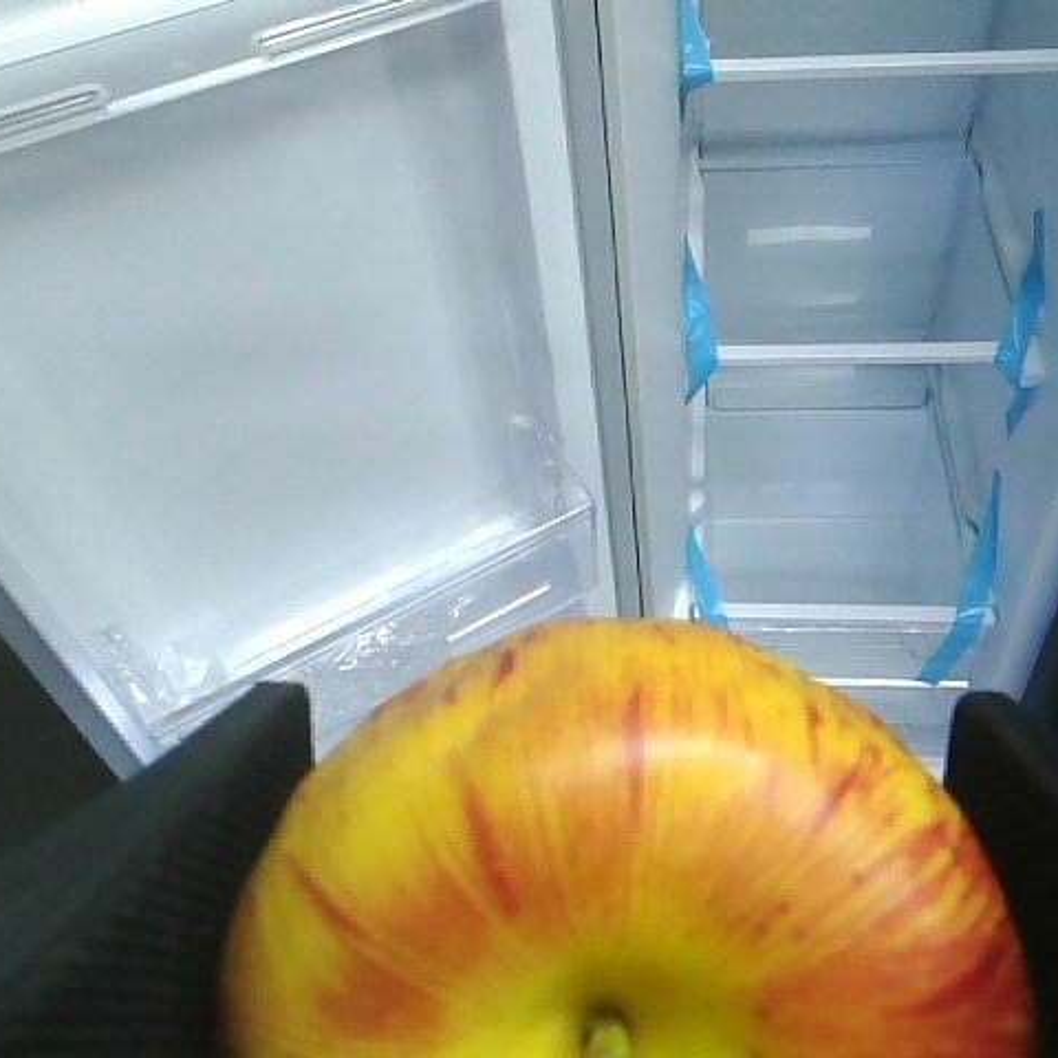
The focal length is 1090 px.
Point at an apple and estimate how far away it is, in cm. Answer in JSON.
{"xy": [629, 862], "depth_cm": 8.6}
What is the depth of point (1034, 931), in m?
0.094
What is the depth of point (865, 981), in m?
0.085
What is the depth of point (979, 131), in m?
1.096
